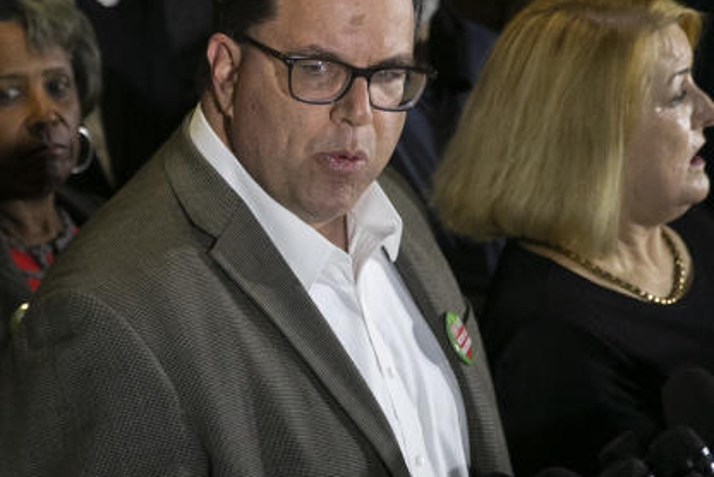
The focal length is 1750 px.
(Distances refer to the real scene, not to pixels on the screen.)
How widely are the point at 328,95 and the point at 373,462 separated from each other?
399 mm

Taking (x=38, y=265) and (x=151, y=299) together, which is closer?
(x=151, y=299)

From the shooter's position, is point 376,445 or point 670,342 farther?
point 670,342

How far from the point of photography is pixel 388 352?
2048 millimetres

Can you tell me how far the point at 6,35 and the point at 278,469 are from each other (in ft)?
3.77

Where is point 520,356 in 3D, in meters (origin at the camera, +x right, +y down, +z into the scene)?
(0.22, 0.16, 2.38)

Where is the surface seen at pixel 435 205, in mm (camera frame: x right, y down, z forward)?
(112, -49, 2541)

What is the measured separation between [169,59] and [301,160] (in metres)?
1.63

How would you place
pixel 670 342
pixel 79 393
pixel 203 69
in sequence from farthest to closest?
pixel 670 342 > pixel 203 69 > pixel 79 393

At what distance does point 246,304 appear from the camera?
187 centimetres

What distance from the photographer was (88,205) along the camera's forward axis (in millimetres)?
2812

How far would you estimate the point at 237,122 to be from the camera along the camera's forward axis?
6.38 feet

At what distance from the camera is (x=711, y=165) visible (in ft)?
11.0

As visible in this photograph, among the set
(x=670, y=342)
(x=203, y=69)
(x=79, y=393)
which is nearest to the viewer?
(x=79, y=393)

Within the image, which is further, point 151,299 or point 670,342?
point 670,342

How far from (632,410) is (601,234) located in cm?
24

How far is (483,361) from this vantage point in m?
2.22

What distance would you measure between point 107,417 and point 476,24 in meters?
1.95

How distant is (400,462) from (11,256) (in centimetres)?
92

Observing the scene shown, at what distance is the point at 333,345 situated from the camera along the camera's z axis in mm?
1896

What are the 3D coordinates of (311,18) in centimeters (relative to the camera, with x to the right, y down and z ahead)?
(-5, -24, 190)

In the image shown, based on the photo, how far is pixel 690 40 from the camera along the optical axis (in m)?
2.55

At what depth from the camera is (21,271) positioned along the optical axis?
2586 millimetres
